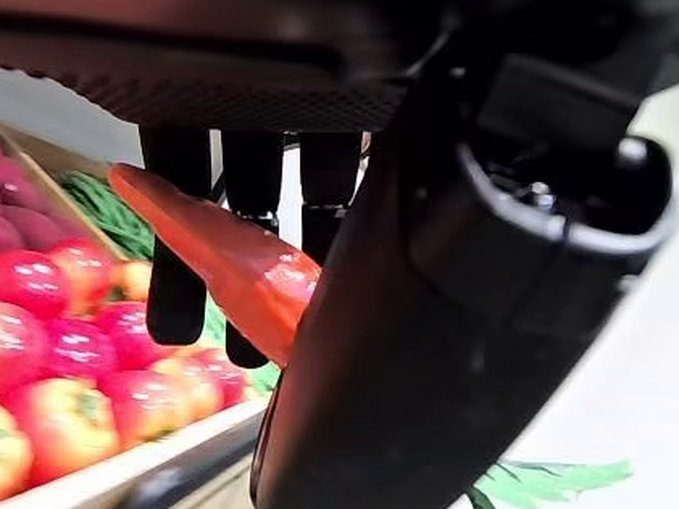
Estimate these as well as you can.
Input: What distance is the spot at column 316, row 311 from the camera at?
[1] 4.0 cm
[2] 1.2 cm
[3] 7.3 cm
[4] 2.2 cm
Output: [3]
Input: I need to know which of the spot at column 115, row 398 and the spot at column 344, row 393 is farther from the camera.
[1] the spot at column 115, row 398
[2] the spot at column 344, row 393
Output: [1]
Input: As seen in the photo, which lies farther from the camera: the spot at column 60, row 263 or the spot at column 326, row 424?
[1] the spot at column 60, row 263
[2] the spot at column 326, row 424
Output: [1]
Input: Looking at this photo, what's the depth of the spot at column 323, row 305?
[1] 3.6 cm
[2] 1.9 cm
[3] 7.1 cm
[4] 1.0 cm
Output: [3]
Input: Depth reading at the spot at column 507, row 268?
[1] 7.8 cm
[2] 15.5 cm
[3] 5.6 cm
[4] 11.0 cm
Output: [3]
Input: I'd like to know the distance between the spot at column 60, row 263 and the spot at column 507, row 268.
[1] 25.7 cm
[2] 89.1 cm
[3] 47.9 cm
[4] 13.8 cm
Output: [3]
